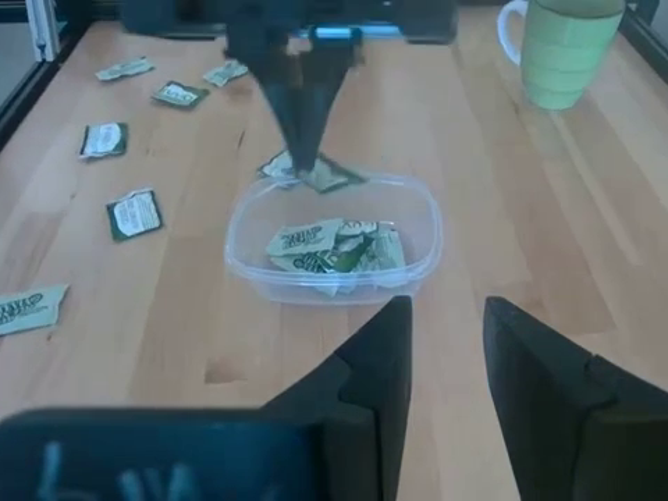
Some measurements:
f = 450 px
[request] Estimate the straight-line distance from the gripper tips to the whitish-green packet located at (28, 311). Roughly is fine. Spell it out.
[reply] Thirty-five centimetres.
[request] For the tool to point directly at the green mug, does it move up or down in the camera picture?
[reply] Up.
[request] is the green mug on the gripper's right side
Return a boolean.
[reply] True
